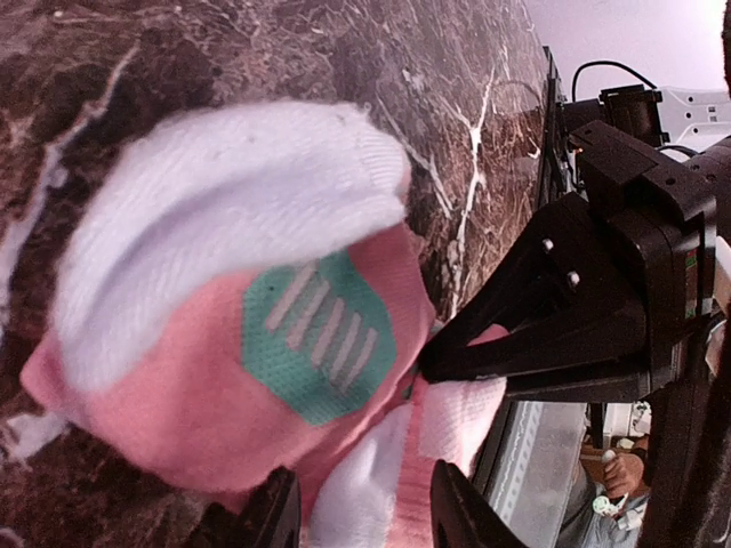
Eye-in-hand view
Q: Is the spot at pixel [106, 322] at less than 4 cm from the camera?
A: no
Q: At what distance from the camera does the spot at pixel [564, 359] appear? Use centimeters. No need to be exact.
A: Looks like 11 cm.
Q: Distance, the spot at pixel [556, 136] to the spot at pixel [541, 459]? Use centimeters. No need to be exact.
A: The distance is about 36 cm.
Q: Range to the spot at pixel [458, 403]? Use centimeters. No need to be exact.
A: 12 cm from the camera.
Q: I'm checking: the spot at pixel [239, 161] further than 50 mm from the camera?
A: yes
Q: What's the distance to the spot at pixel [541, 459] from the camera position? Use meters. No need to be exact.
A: It's about 0.33 m away.
